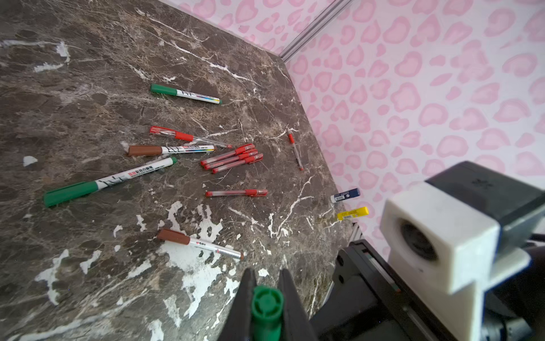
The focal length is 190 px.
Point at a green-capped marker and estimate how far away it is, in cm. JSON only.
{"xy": [157, 89], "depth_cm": 31.0}
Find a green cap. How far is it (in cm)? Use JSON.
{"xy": [59, 195], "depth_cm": 19.0}
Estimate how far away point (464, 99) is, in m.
0.560
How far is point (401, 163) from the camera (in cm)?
67.9
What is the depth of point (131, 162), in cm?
25.5
